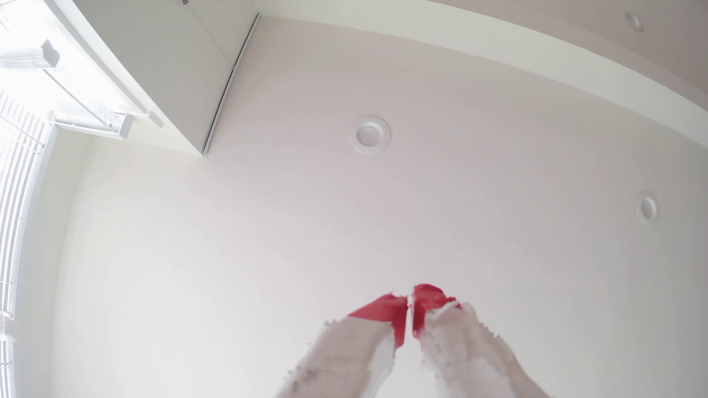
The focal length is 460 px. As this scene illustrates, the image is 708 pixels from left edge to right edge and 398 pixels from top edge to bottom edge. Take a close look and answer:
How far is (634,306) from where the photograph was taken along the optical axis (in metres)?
1.57

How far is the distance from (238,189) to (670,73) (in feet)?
6.39

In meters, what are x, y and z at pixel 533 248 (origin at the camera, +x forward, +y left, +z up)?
(1.623, -0.608, -0.153)

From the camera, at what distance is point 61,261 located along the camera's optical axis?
1636 mm

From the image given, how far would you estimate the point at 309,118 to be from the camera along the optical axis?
68.28 inches

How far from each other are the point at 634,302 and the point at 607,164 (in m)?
0.60

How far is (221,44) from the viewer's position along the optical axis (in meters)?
1.54

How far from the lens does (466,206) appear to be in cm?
165.8

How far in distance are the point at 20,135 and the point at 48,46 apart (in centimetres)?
74.0

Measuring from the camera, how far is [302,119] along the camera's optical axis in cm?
173.5

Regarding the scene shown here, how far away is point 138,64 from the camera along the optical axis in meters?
1.06

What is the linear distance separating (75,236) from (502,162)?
74.52 inches

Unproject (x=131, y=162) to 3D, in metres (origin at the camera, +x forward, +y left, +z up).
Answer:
(1.721, 1.050, 0.201)

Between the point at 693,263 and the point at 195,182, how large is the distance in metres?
2.25

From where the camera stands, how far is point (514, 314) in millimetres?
1576

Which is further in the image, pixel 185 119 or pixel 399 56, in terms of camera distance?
pixel 399 56

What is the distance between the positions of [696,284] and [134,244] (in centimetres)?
253.0

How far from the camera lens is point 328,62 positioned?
178.5cm

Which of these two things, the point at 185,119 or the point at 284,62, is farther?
the point at 284,62

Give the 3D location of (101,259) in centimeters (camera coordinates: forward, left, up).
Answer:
(163.4, 117.2, -22.4)
